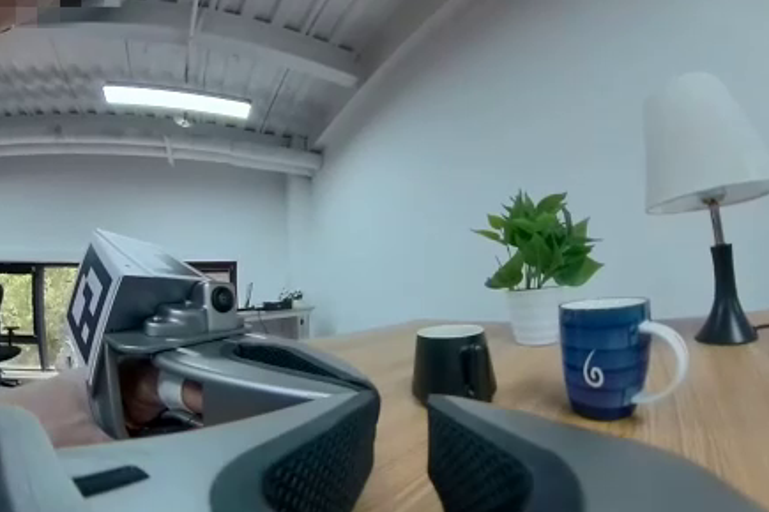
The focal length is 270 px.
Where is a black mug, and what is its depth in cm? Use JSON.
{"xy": [449, 366], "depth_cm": 23.4}
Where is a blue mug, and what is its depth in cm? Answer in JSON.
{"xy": [603, 359], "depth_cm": 15.9}
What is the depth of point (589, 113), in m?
0.853
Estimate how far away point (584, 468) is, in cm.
4.7
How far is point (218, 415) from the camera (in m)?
0.092
